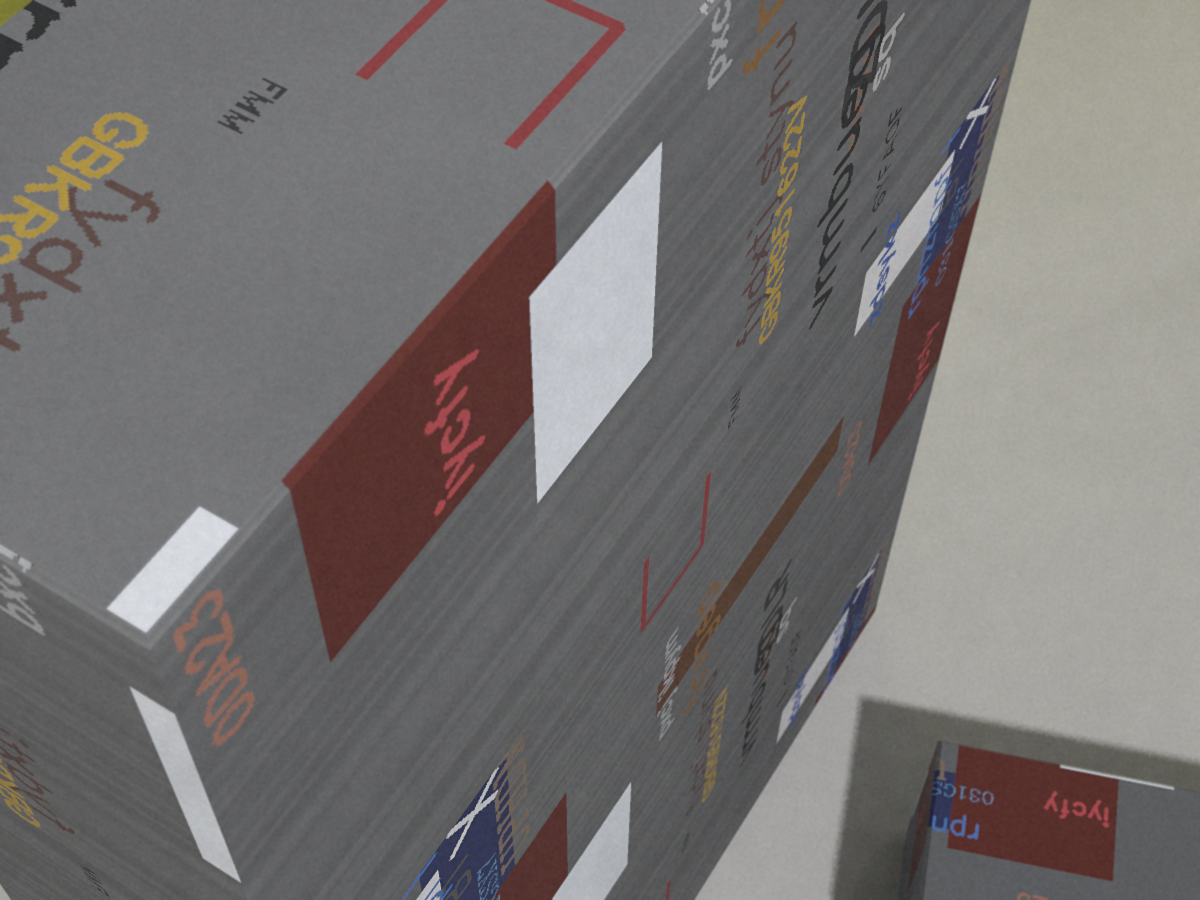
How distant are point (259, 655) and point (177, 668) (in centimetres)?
1.3

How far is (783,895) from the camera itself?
42.2 centimetres

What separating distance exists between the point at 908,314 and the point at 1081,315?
209 mm

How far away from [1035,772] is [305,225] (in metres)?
0.269

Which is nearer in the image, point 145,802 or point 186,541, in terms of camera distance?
point 186,541

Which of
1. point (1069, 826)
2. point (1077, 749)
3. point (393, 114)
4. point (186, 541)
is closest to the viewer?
point (186, 541)

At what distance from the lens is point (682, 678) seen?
0.304m

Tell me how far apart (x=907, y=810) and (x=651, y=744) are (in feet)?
0.487

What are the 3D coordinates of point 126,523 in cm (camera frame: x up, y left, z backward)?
(-0.6, 3.7, -14.4)

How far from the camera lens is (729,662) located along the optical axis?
0.332 m

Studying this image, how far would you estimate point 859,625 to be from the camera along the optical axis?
453 mm

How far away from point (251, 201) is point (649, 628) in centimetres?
12.2

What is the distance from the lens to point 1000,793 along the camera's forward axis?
38.4 centimetres

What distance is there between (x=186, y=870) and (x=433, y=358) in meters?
0.062

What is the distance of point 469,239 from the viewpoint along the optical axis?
0.161 meters

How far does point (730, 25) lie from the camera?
18.6 cm

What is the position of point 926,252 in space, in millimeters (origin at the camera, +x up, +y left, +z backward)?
(35, -57, -321)

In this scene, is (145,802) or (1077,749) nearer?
(145,802)

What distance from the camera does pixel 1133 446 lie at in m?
0.496

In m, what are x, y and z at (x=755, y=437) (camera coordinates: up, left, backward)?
(0.002, -0.023, -0.273)

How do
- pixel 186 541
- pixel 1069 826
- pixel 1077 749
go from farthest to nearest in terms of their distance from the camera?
pixel 1077 749
pixel 1069 826
pixel 186 541

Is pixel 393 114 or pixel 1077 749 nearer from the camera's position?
pixel 393 114

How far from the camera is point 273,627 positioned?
0.509ft
